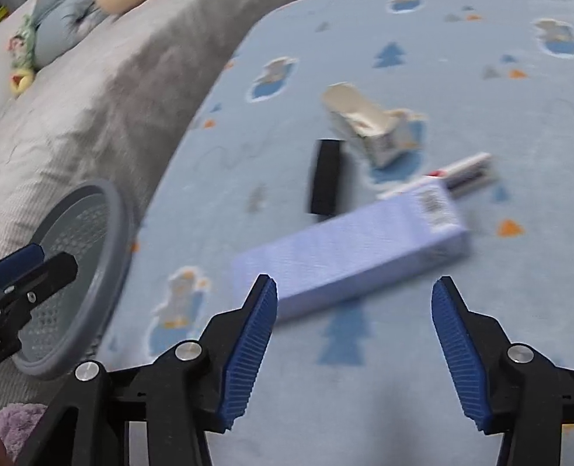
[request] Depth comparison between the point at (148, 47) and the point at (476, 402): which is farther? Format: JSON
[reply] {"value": "point at (148, 47)"}
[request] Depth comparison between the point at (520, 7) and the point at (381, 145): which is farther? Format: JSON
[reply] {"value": "point at (520, 7)"}
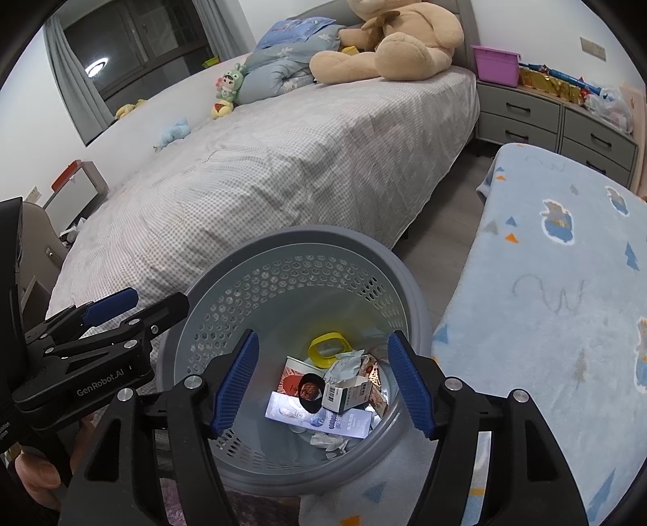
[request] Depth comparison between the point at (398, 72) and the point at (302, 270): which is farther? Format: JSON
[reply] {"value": "point at (398, 72)"}
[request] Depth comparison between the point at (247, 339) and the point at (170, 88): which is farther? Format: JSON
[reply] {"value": "point at (170, 88)"}
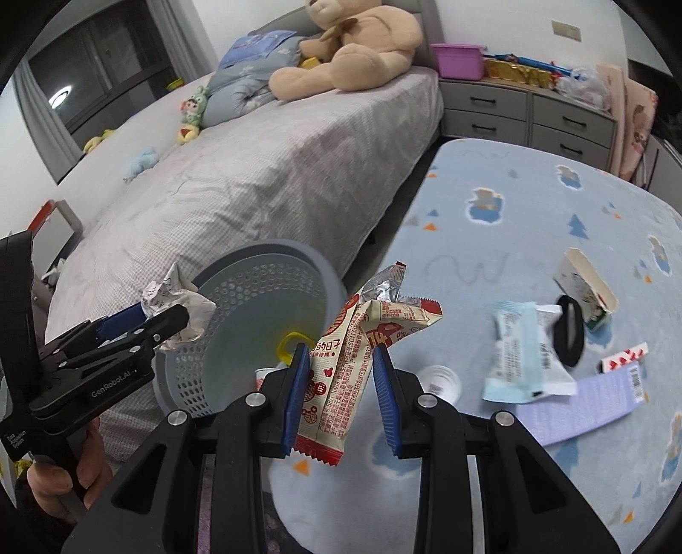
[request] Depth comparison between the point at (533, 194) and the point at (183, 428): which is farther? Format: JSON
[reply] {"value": "point at (533, 194)"}
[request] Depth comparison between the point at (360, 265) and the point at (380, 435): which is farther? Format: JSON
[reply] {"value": "point at (360, 265)"}
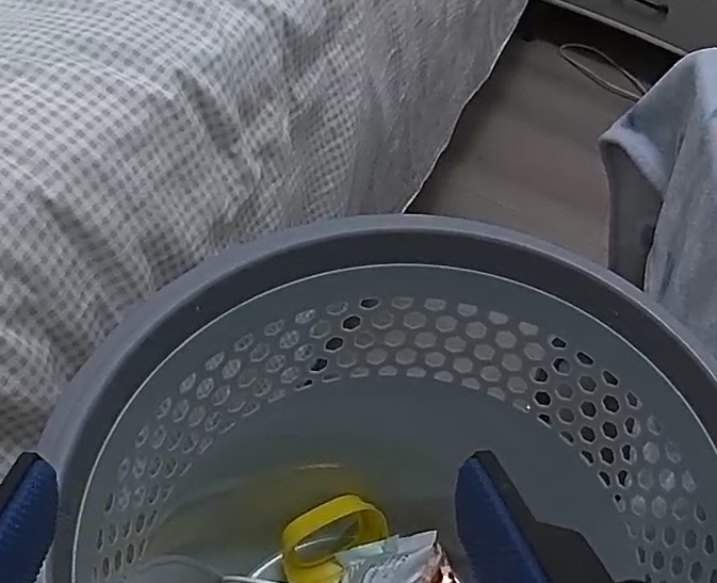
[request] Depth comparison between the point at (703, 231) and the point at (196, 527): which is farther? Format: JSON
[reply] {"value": "point at (703, 231)"}
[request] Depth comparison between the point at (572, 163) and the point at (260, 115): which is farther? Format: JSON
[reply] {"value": "point at (572, 163)"}
